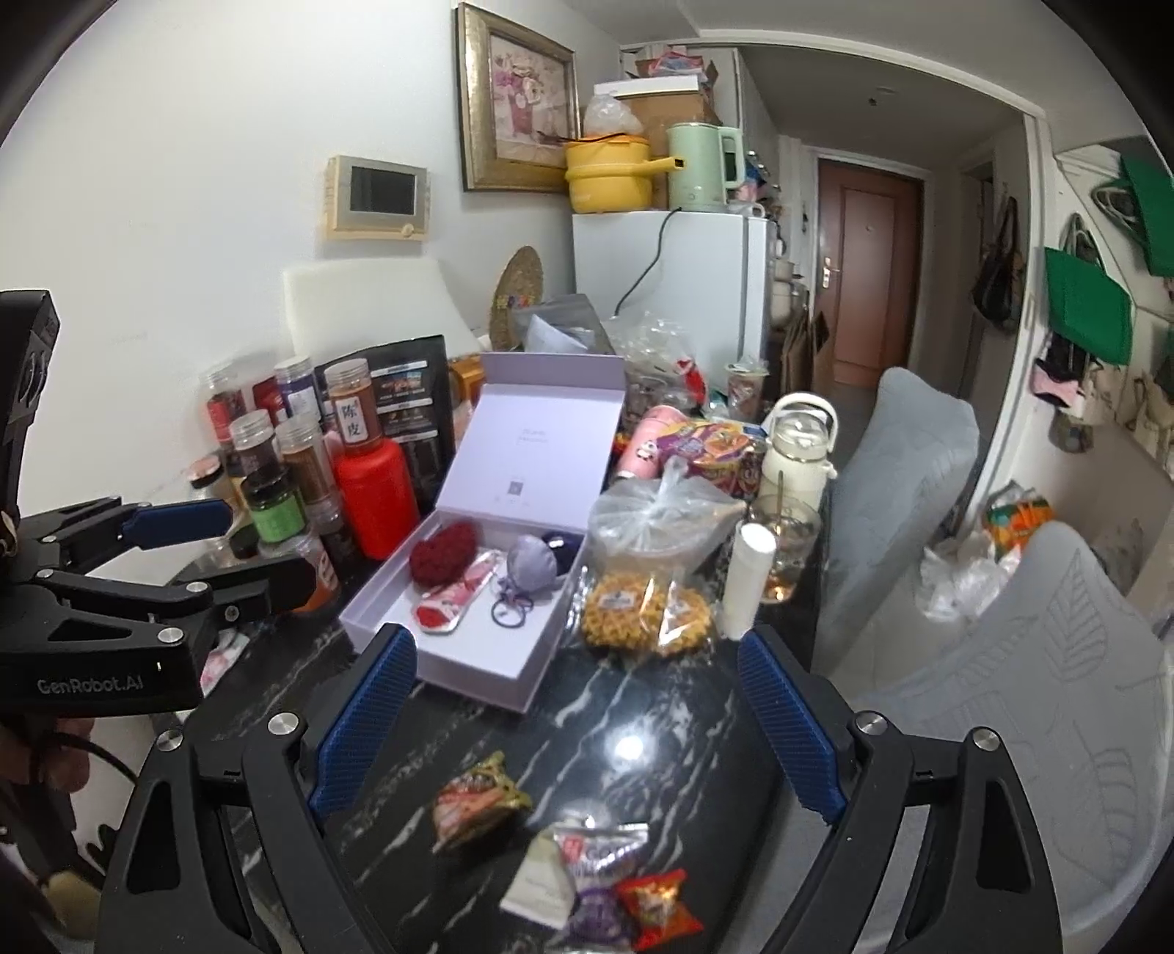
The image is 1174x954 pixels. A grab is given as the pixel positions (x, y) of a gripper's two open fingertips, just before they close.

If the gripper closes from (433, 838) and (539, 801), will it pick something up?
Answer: Yes

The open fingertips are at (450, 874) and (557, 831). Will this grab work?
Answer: No

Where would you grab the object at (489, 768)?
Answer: [[431, 834], [533, 792]]

